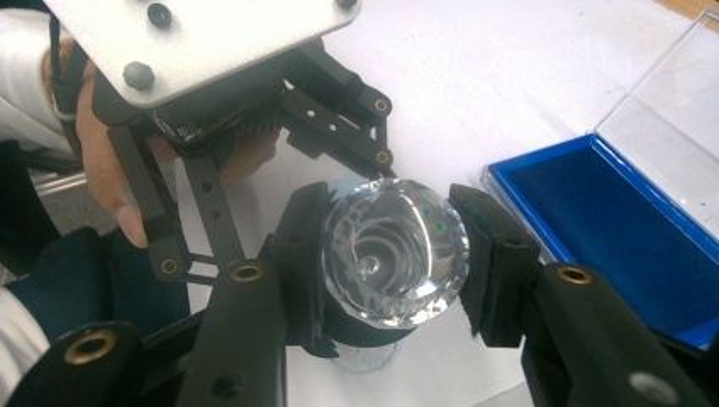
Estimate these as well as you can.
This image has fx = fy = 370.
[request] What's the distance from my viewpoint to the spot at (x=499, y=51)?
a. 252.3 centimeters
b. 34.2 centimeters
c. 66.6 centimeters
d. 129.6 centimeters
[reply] b
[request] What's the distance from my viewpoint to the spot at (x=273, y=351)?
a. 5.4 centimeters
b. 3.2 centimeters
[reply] a
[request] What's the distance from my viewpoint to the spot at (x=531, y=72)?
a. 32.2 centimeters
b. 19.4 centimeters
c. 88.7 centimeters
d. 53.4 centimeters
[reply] a
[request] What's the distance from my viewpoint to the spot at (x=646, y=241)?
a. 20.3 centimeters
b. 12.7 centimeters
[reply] a
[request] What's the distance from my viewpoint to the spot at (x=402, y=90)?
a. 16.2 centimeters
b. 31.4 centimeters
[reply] b
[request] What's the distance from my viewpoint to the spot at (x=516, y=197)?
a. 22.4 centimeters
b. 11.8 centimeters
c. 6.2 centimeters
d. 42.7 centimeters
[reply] a
